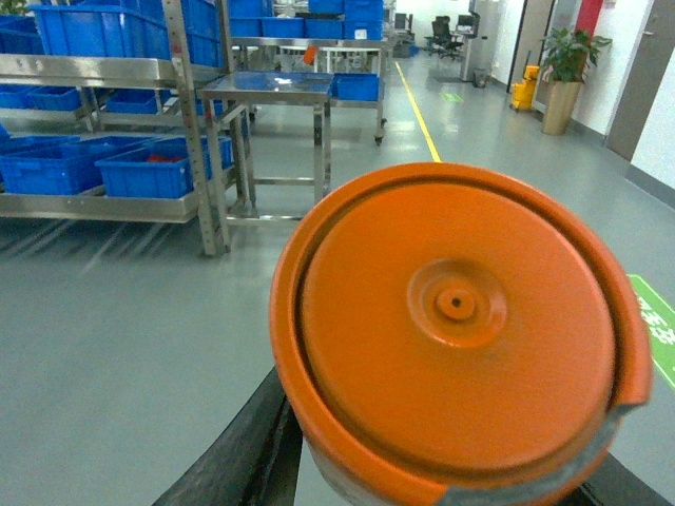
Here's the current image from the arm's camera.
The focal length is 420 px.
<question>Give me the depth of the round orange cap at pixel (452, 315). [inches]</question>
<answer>Around 2.5 inches.</answer>
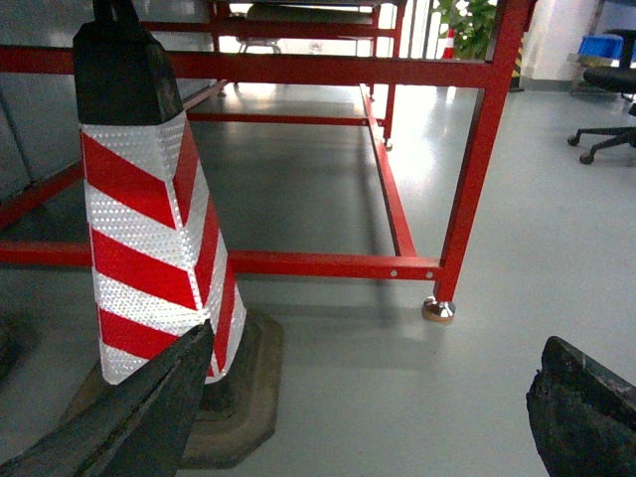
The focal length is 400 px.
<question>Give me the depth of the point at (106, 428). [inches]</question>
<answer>Around 2.6 inches.</answer>
